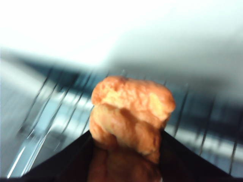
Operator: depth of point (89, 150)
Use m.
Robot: 0.102 meters.
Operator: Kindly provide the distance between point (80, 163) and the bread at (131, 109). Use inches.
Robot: 1.7 inches.
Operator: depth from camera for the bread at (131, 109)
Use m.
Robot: 0.110 meters.
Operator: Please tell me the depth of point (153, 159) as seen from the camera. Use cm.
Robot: 10.6 centimeters.
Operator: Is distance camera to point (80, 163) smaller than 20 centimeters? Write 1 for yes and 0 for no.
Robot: 1
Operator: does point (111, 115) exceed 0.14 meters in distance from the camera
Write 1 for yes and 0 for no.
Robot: 0
